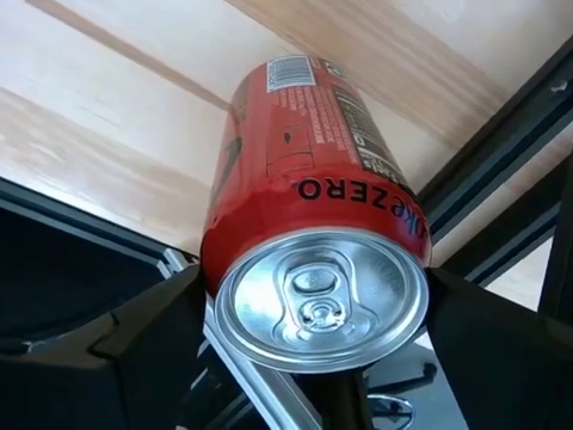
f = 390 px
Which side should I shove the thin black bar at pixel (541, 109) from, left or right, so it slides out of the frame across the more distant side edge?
right
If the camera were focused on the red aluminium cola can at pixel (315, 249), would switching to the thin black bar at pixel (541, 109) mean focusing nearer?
no
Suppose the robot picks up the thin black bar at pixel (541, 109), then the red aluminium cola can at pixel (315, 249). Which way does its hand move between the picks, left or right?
left
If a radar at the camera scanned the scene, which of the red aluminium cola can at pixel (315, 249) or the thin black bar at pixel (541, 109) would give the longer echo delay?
the thin black bar
